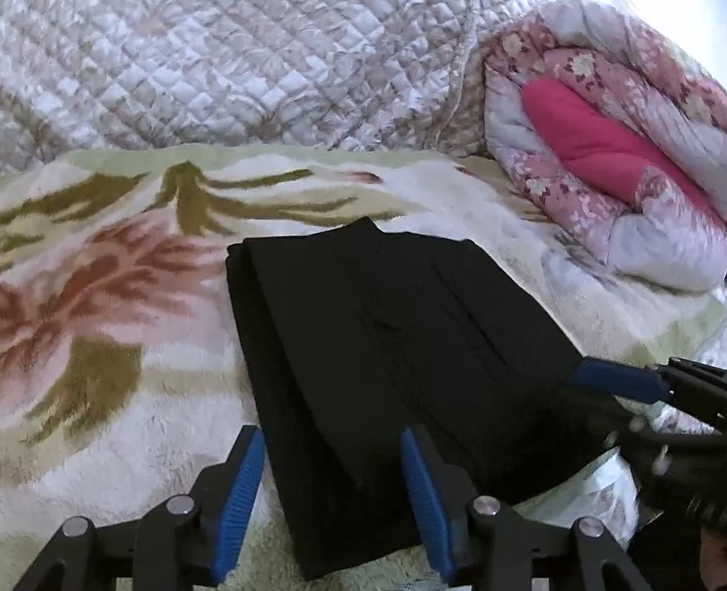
Give me the depth of the quilted beige bedspread near (213, 46).
Answer:
0.377 m
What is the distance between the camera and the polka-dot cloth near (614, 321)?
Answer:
no polka-dot cloth visible
Depth to the black pants near (382, 358), please.
Answer:
0.167 m
From where the camera stands, is the floral fleece blanket near (35, 334) or point (447, 186) closer?
Answer:
the floral fleece blanket near (35, 334)
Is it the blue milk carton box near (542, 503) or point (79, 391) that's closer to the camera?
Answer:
can't see any blue milk carton box
dist point (52, 461) to point (417, 309)?
Answer:
0.203 m
Locate a rolled pink floral duvet and estimate the distance from the camera (m).
Answer:
(621, 166), 0.392 m
